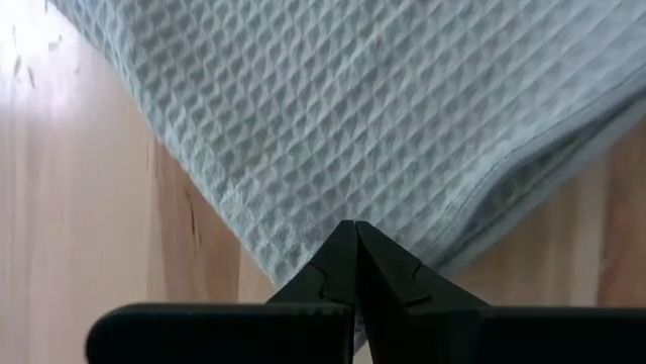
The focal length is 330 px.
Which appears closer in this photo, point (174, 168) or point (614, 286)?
point (614, 286)

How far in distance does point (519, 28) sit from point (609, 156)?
0.175ft

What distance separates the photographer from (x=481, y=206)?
0.111 meters

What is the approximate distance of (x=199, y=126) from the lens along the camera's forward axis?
0.133 m

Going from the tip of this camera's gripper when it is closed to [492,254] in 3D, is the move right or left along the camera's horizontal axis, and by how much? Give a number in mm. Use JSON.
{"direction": "right", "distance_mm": 51}

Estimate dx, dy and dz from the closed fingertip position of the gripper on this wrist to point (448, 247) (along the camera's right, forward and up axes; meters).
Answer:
(0.033, 0.003, -0.002)

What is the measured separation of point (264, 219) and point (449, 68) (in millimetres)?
88

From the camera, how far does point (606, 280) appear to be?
112 mm

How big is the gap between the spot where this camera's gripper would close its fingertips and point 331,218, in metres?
0.017

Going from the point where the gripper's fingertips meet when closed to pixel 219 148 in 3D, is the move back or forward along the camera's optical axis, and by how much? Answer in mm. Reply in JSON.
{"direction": "forward", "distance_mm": 22}

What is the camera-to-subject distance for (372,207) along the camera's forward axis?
0.391 feet

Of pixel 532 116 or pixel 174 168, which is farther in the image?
pixel 174 168

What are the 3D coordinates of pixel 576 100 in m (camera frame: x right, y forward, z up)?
(0.082, 0.105, 0.028)

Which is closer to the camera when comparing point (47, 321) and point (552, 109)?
point (552, 109)

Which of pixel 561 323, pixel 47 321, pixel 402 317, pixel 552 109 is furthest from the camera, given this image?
pixel 47 321

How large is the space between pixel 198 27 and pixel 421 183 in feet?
0.361

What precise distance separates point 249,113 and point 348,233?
0.066m

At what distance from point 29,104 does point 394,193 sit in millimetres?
178

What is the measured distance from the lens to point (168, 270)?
0.469 ft

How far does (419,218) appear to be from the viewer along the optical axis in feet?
0.376

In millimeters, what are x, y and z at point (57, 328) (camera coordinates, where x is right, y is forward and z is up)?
(-128, 154, -68)

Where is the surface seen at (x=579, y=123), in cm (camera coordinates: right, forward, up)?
(8.2, 10.4, 2.0)

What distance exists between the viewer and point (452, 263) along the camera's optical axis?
0.379ft

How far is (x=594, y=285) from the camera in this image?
0.112 metres

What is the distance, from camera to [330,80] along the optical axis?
0.405 feet

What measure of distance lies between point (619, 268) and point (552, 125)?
0.055 m

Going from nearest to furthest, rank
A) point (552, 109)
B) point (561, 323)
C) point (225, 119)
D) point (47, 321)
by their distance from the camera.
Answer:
point (561, 323)
point (552, 109)
point (225, 119)
point (47, 321)
